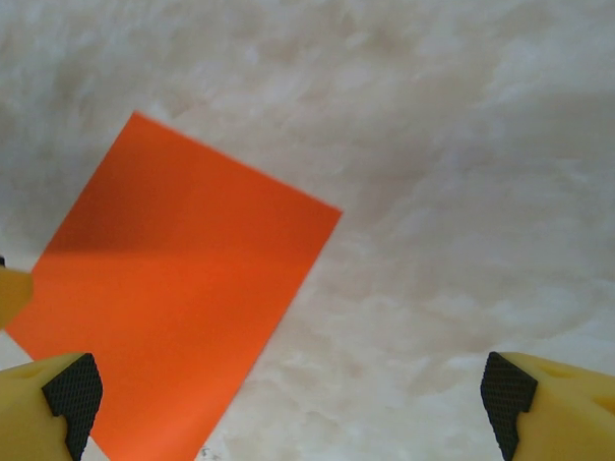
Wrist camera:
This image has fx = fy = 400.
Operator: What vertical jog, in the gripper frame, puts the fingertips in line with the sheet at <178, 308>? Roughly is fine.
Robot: 9 cm down
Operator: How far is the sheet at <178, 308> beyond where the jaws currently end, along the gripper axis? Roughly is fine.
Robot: 14 cm
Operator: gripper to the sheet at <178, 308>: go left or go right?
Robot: left
